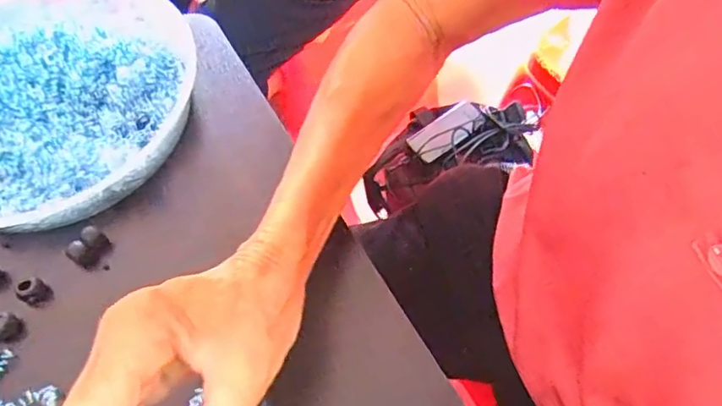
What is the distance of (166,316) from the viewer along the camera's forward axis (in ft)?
0.737

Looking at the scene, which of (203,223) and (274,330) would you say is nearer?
(274,330)

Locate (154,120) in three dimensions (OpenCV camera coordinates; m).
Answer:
(-0.149, -0.059, 0.392)

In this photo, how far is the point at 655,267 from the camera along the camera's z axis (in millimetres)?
270

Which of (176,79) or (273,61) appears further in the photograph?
(273,61)

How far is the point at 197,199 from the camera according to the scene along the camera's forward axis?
410 millimetres

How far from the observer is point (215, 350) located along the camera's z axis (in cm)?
22.6

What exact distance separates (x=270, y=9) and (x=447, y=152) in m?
0.338

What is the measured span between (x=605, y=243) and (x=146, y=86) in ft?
1.088

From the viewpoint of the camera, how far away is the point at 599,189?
30.3cm

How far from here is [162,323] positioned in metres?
0.223

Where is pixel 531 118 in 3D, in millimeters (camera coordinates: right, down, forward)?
(269, -133, 857)

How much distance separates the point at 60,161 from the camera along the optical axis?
1.239 ft

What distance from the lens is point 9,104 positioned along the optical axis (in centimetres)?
40.8

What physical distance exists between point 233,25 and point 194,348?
64.9 centimetres

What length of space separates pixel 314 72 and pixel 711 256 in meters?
0.896

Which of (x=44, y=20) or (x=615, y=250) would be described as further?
(x=44, y=20)

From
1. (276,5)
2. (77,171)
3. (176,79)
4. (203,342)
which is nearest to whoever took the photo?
(203,342)

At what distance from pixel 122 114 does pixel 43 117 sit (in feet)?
0.201

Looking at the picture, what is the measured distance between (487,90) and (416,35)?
28.62 inches

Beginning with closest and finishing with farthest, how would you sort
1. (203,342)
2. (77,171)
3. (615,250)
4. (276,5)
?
(203,342)
(615,250)
(77,171)
(276,5)

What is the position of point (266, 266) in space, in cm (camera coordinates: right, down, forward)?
(-4.5, 3.0, 25.9)

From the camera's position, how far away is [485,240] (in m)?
0.539
